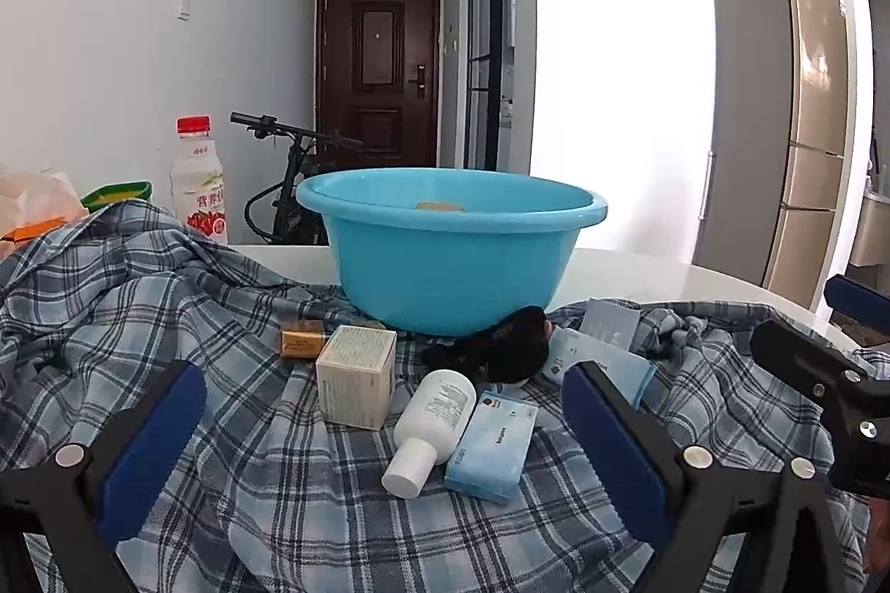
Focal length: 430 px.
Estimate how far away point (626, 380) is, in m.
0.266
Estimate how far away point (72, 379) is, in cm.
23.4
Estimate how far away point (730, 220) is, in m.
1.451
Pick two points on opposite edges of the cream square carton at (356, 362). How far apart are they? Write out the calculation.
Real span ≈ 6.9 cm
Endpoints: (349, 426), (360, 326)
Span in the image = √((360 − 349)² + (426 − 326)²) = 101 px
